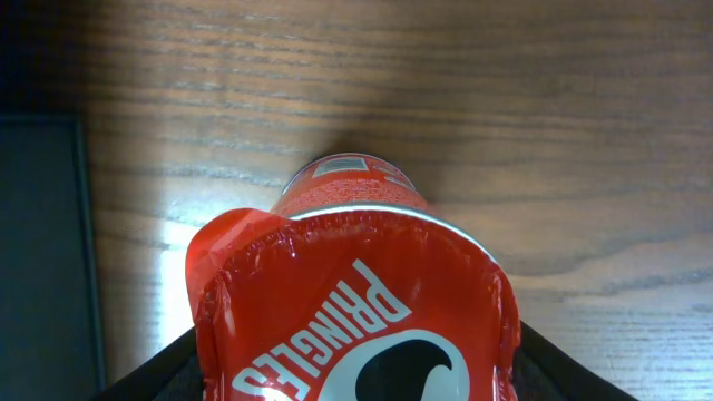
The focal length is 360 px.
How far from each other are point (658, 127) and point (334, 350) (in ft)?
0.579

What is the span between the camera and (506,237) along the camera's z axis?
0.171 m

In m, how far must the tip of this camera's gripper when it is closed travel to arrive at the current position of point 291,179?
0.085

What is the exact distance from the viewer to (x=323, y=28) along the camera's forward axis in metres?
0.150

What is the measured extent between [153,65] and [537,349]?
0.558 feet

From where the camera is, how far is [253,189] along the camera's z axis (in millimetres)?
166

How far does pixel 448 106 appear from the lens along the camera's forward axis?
15.7cm

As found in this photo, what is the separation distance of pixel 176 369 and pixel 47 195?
0.133 metres

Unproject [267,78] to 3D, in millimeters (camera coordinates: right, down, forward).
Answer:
(-36, -51, 154)

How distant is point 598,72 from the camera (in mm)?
154

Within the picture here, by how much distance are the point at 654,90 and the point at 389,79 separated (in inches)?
4.55

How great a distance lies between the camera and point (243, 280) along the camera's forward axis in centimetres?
6.7

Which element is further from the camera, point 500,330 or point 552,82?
point 552,82

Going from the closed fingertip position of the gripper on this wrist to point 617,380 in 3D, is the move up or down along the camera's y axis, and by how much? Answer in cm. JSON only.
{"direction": "down", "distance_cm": 6.2}

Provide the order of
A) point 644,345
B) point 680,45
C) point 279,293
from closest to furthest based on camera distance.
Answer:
point 279,293, point 680,45, point 644,345

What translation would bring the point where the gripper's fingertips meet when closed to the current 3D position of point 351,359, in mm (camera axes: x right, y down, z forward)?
(0, -3, -23)

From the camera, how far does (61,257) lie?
0.156m

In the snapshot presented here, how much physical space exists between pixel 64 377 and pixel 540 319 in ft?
0.735

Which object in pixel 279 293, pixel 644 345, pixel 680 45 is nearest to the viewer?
pixel 279 293

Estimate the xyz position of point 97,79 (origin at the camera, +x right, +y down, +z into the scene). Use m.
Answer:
(-0.110, -0.051, 0.154)

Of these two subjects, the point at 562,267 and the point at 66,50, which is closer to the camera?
the point at 66,50

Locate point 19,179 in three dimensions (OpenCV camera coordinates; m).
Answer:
(-0.126, -0.007, 0.136)

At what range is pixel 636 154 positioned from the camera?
0.531ft

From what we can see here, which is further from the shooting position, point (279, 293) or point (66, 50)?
point (66, 50)

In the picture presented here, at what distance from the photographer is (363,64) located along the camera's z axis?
15.3 cm

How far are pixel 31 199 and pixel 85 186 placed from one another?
0.025m

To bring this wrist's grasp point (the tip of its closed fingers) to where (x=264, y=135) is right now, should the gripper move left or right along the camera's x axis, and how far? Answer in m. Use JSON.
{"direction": "left", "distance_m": 0.039}
